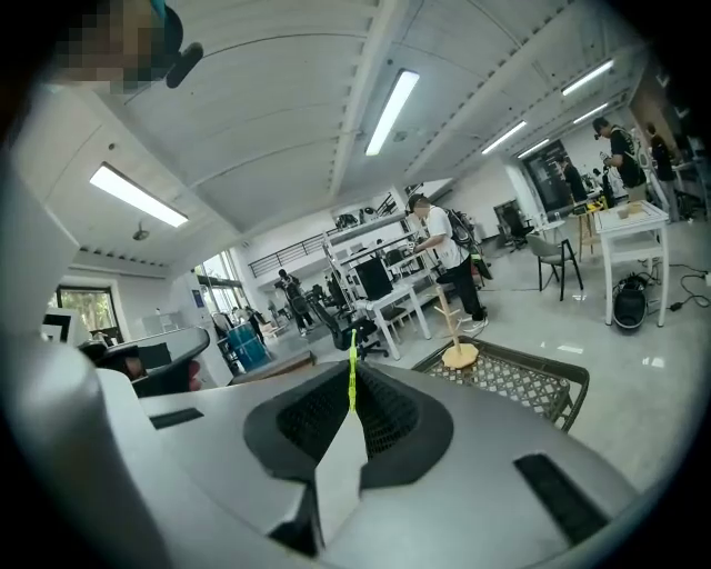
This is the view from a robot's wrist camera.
(1) Need to know how much deeper point <279, 261> is than point <418, 130>.
Solution: 5.06 m.
(2) Which is the far one, the stand @ <456, 349> or point <233, 210>?
Solution: Point <233, 210> is the more distant one.
(3) Say the depth of point <403, 329>.
Solution: The camera is 2.59 m from point <403, 329>.
(4) What depth would a depth sensor at the camera report for point <376, 168>?
Solution: Maybe 2.93 m.
(5) At what distance from the camera does point <438, 153> appear?
Solution: Looks like 2.95 m.
